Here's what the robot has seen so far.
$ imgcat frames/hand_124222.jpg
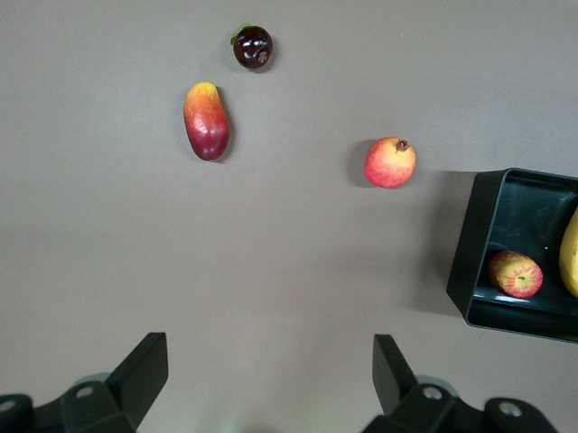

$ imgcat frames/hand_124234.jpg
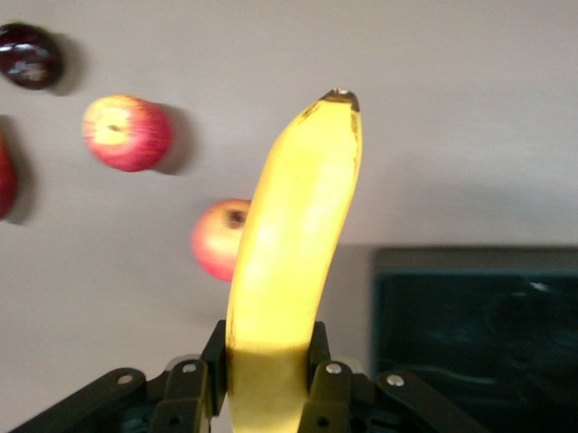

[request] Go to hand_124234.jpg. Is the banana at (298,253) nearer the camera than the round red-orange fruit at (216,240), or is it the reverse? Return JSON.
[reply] {"value": "banana"}
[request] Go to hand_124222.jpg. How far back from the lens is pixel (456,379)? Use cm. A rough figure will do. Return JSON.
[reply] {"value_cm": 65}
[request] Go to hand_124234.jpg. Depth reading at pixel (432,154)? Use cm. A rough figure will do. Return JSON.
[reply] {"value_cm": 33}
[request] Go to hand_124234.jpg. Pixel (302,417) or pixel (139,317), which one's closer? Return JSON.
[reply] {"value": "pixel (302,417)"}
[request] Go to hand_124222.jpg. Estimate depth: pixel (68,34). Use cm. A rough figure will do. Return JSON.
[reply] {"value_cm": 58}
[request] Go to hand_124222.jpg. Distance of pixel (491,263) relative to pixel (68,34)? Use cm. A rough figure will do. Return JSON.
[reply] {"value_cm": 80}
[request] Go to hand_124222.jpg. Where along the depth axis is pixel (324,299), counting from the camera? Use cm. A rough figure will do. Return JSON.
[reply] {"value_cm": 64}
